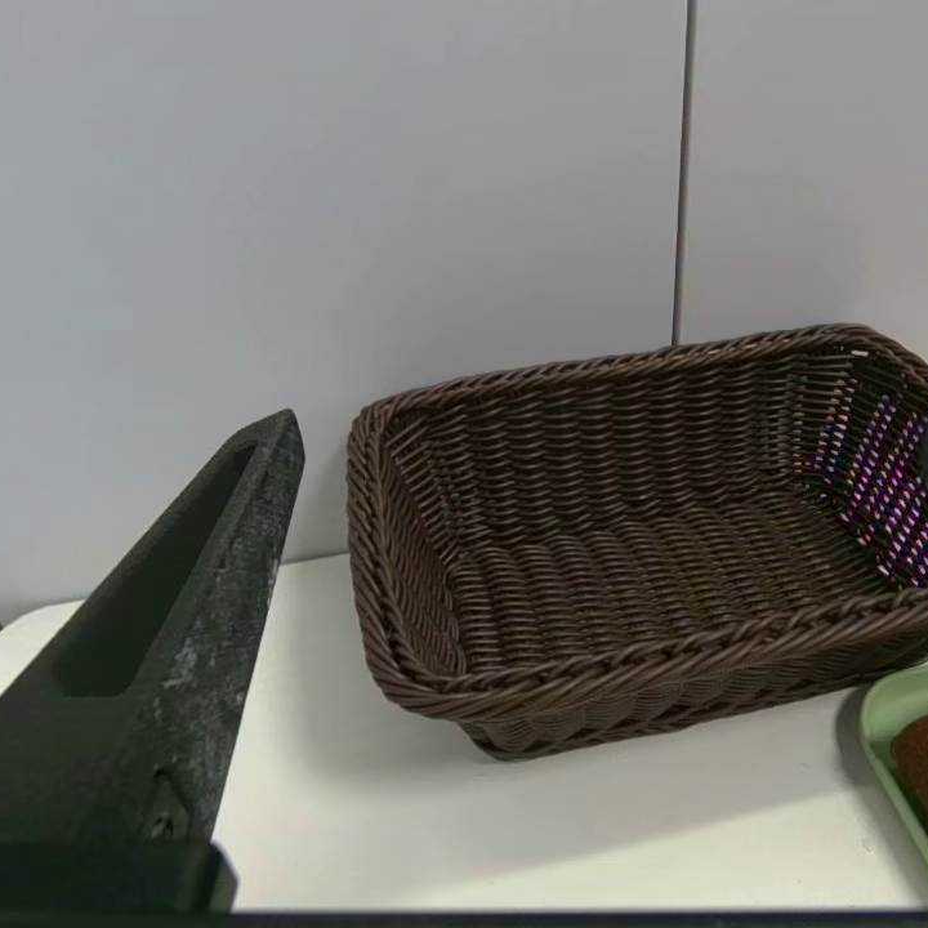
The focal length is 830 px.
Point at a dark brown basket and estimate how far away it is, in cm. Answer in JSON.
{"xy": [651, 558], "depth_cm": 46.7}
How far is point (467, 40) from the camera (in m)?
0.344
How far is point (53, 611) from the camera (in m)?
0.481
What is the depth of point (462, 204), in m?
0.386
